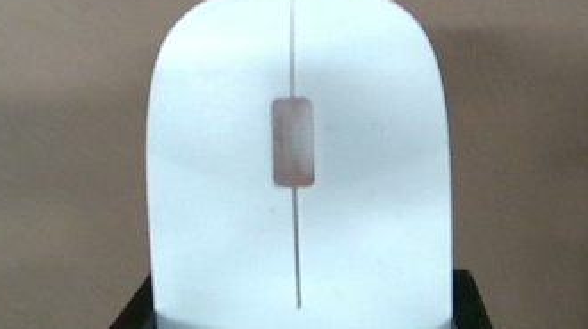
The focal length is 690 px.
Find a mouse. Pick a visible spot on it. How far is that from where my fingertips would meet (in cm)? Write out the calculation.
Where the fingertips would meet: pixel (311, 326), depth: about 16.4 cm
Mouse: pixel (300, 166), depth: about 12.6 cm
Ahead = object depth - fingertip depth = 12.6 - 16.4 = -3.8 cm
Right of the fingertips: about 0.0 cm
Down from the fingertips: about -4.4 cm
Distance = sqrt(ahead^2 + right^2 + down^2) = sqrt((-3.8)^2 + 0.0^2 + (-4.4)^2) = 5.8 cm
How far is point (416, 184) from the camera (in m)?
0.127
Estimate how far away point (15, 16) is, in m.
0.204
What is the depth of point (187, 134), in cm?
12.7
